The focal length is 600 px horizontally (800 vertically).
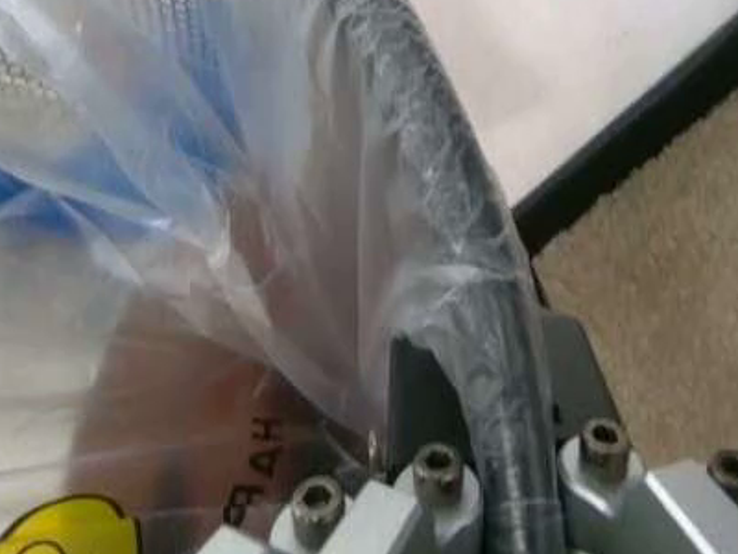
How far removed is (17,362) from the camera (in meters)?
0.197

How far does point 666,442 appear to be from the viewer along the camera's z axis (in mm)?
410

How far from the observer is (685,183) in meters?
0.477

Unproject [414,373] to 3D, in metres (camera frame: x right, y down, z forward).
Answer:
(0.008, 0.013, 0.106)

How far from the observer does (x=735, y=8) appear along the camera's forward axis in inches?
17.86

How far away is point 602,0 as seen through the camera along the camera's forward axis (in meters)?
0.429

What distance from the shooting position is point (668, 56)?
464 millimetres

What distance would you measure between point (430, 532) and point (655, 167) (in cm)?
49.1

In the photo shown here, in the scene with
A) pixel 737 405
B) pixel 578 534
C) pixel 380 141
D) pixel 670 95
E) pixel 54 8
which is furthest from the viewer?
pixel 670 95

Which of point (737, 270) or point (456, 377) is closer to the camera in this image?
point (456, 377)

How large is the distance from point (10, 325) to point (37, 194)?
35 millimetres

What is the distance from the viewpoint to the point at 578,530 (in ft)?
0.280

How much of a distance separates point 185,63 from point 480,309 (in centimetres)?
10.0

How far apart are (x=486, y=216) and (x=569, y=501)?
35mm

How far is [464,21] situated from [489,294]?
1.161ft

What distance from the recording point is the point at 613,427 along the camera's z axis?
0.088 meters

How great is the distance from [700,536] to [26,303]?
19.5 cm

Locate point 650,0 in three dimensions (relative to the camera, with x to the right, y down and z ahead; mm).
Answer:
(210, -154, 436)

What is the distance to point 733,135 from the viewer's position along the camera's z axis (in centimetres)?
46.9

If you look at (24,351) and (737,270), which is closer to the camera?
(24,351)

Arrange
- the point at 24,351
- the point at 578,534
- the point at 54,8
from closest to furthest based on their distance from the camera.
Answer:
1. the point at 578,534
2. the point at 54,8
3. the point at 24,351

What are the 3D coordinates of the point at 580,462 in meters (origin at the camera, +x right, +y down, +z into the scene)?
(0.032, 0.021, 0.087)

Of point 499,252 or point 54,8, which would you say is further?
point 54,8
